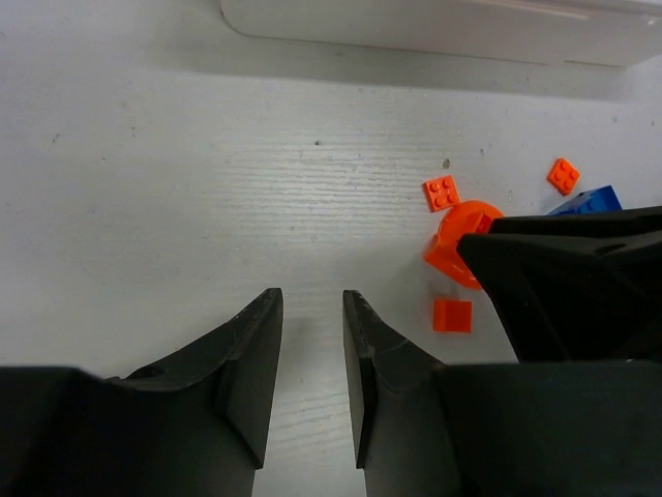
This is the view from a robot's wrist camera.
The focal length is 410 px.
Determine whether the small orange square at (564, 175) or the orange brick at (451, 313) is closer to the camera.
the orange brick

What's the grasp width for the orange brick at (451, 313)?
1.9 centimeters

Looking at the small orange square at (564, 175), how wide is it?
1.6 centimeters

